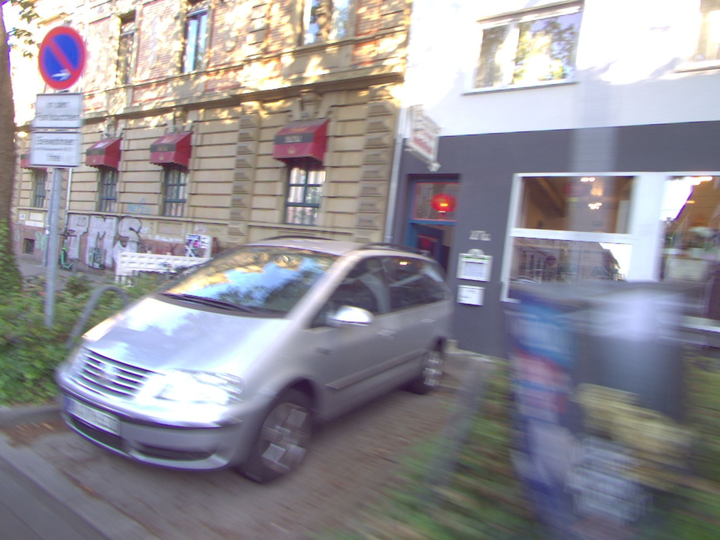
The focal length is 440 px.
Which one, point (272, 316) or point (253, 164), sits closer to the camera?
point (272, 316)

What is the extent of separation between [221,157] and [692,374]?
11851mm

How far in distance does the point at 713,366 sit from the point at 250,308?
269 centimetres

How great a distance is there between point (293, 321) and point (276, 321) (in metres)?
0.13

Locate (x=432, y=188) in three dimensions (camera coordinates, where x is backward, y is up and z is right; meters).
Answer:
(-10.78, 1.89, 1.76)

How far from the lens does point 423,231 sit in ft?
30.7

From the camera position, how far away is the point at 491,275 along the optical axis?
7.92 metres

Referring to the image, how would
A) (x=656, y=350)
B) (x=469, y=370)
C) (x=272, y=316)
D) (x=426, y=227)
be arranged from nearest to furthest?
(x=656, y=350) < (x=272, y=316) < (x=469, y=370) < (x=426, y=227)

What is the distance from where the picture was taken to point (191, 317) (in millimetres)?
3101

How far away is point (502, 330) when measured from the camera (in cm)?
773

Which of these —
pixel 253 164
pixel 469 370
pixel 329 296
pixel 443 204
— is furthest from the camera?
pixel 253 164

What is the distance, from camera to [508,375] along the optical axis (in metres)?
6.66

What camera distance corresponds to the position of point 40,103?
4231mm

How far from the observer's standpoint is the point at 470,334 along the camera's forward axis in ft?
26.3

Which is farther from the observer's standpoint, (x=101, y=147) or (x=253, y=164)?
(x=101, y=147)

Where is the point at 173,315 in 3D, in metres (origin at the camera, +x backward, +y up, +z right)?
(-3.16, -0.31, -1.33)

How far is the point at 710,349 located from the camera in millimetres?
1555

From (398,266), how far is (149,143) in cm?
1183

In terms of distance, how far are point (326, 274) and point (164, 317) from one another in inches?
49.0

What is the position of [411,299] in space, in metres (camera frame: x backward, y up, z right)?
(-4.92, -0.31, 0.58)

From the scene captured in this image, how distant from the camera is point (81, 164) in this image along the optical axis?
157 inches

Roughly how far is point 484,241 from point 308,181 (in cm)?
437
